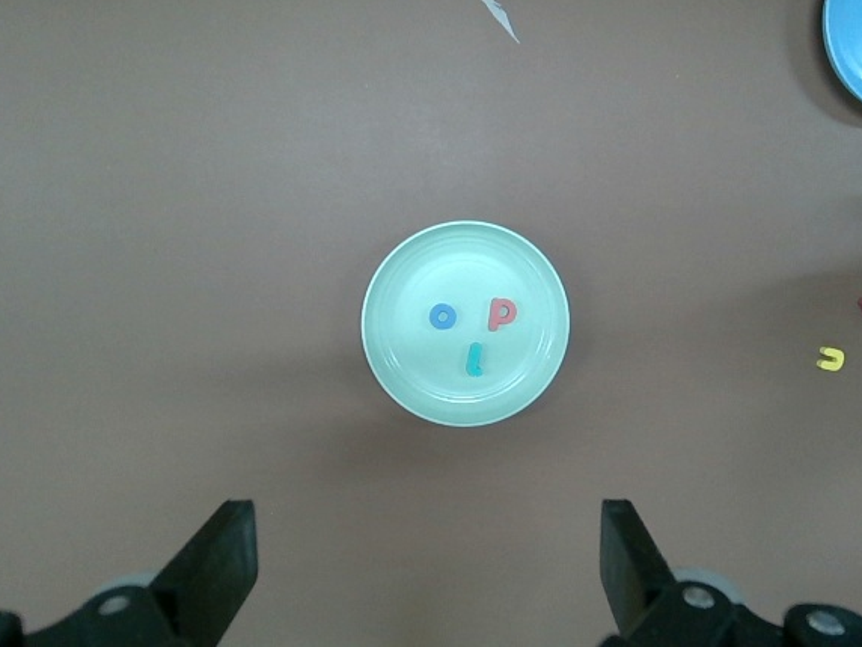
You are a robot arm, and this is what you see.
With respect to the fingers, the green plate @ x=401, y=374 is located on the left.
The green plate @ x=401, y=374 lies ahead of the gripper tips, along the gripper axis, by 15.7 inches.
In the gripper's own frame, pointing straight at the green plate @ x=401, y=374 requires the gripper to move down.
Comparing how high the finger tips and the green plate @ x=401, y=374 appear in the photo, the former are lower.
